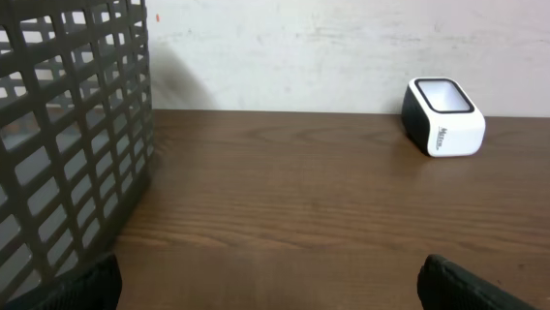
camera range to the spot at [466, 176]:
44cm
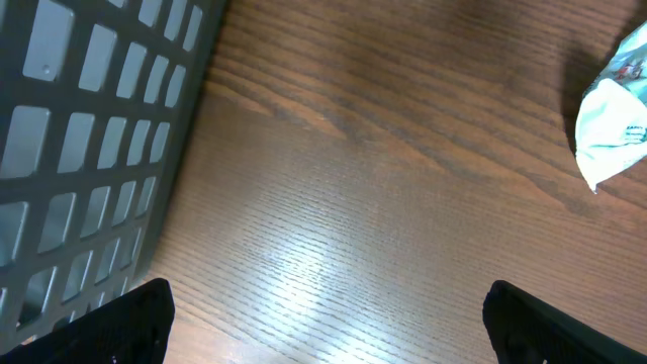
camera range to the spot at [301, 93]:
25cm
